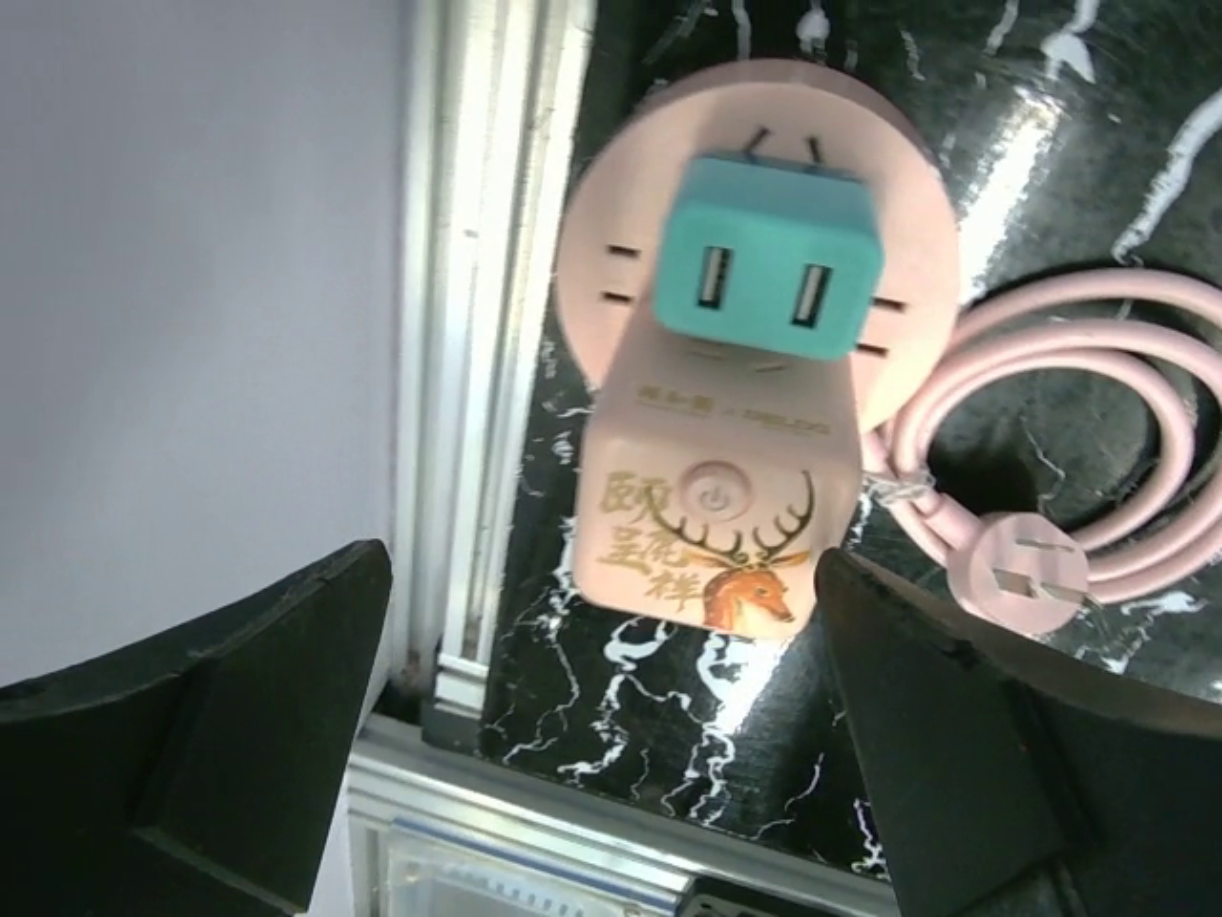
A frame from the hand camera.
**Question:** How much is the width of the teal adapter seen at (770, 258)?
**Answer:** around 4.0 cm

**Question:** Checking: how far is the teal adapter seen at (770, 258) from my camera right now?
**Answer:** around 13.5 cm

